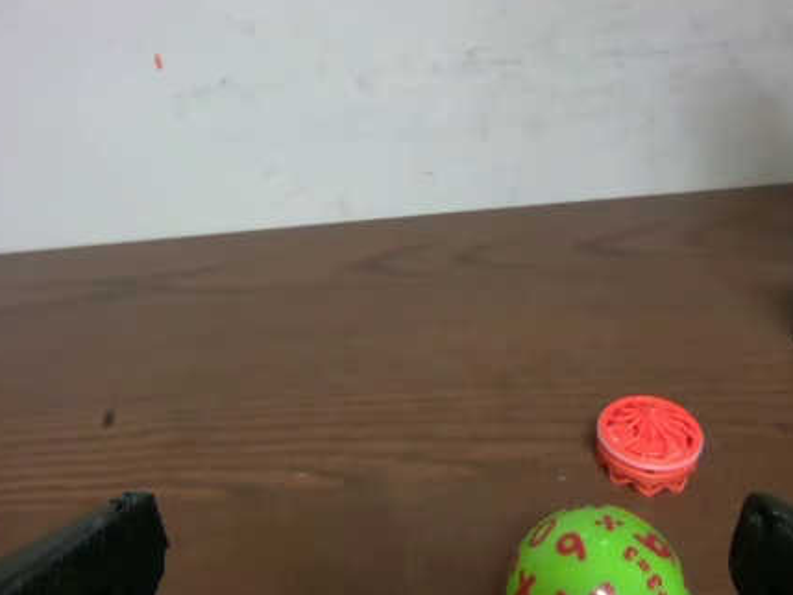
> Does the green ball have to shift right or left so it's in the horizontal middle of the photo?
left
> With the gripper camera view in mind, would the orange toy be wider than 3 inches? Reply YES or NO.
NO
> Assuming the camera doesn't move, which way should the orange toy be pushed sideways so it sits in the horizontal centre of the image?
left
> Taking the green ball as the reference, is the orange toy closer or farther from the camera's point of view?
farther
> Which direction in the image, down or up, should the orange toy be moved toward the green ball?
down
